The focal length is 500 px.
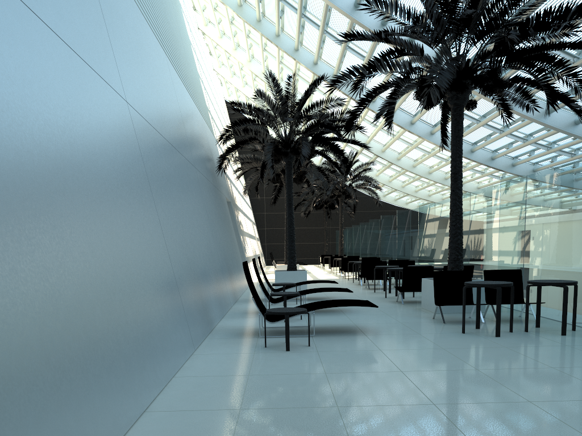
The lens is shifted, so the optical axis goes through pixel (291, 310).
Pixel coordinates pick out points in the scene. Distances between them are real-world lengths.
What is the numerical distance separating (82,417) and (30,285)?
857 millimetres

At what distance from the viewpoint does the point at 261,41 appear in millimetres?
22482

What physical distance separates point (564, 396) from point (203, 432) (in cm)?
312

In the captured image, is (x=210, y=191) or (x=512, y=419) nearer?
(x=512, y=419)

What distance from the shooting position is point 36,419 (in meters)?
2.56

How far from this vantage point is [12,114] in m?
3.10

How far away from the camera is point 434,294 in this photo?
902 centimetres

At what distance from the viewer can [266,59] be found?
25190 mm

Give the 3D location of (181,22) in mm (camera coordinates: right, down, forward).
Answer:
(-3759, -9895, 17025)

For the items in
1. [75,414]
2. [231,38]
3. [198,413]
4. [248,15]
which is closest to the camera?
[75,414]

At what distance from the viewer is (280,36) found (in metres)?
20.6

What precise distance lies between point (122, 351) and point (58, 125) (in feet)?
5.97

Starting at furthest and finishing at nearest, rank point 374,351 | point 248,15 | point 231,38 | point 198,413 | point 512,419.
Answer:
point 231,38
point 248,15
point 374,351
point 198,413
point 512,419

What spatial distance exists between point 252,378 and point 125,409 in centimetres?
165

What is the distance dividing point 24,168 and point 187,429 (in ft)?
6.85

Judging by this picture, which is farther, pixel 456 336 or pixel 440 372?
pixel 456 336

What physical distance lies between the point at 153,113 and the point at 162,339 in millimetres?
4331

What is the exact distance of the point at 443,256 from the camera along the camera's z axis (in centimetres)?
1453

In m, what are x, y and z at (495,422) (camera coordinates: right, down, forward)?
(1.55, 0.85, 3.75)

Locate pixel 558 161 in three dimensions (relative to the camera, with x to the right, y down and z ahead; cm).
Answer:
(1053, -584, 1947)

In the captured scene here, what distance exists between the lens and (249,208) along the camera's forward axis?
34.9m

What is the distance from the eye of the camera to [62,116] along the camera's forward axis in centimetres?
395

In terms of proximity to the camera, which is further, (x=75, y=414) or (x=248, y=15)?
(x=248, y=15)
